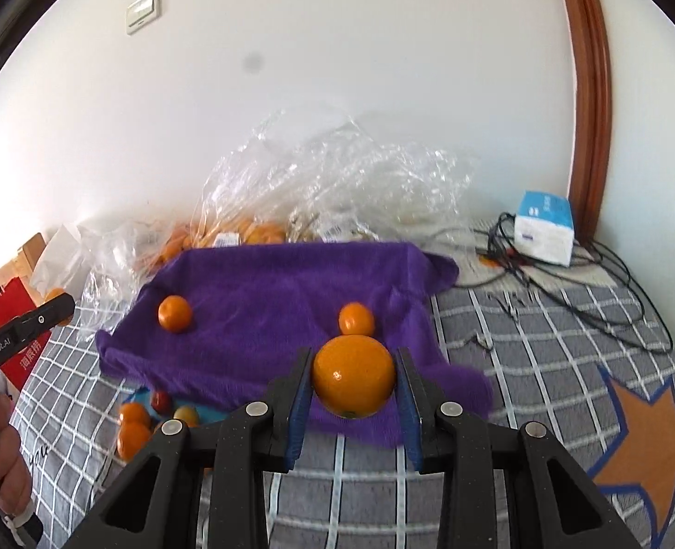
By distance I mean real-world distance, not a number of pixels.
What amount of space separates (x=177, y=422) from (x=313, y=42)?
483 mm

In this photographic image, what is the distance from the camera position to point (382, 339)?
0.248 metres

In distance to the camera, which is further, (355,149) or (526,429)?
(355,149)

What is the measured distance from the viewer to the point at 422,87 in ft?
1.182

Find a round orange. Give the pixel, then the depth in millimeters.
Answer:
(354, 377), 96 millimeters

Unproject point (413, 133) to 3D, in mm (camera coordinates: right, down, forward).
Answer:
(116, -224, 401)

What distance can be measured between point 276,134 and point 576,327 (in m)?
0.492

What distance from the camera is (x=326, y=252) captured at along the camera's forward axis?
34.5 cm

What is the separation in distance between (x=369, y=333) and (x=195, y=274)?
0.271m

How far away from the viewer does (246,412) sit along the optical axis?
0.074 meters

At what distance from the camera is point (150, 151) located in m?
0.441

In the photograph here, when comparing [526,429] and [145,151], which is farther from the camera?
[145,151]

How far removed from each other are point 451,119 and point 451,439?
1.497ft

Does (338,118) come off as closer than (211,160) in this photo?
Yes

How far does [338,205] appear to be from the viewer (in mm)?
395

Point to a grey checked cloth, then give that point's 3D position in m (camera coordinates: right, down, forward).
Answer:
[534, 338], at (0.187, 0.060, 0.221)

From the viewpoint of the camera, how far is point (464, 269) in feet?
1.072

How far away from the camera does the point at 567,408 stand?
152 millimetres

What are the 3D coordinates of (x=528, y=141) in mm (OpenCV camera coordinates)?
(327, -236, 375)
